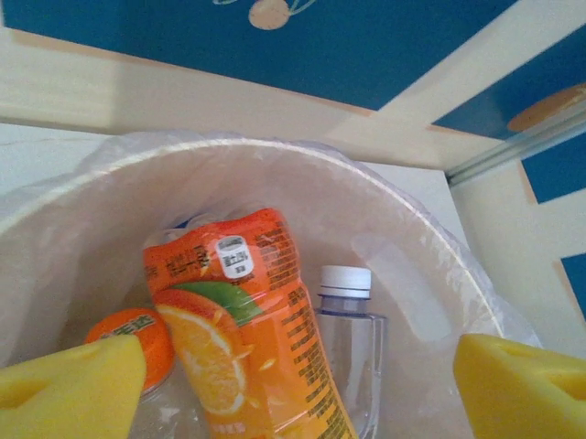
1. Which direction, left or right from the camera's perspective, does the orange-labelled bottle near (x=247, y=338) travel if someone pushes it directly away from the white cap near (x=345, y=280)? Return JSON.
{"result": "left"}
2. For a vector drawn from the orange-labelled bottle near (x=247, y=338) to the white cap near (x=345, y=280) in image coordinates, does its horizontal component point right or left? Return JSON.
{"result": "right"}
3. If this scene were split into depth-ordered layers for compositing, would the layer for the orange-labelled bottle near (x=247, y=338) sit above the layer for the white cap near (x=345, y=280)? Return JSON.
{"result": "yes"}
4. In a camera frame with z pointing forward, is the z-offset from the white cap near (x=345, y=280) to the orange-labelled bottle near (x=247, y=338) positive or negative? Return JSON.
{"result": "negative"}
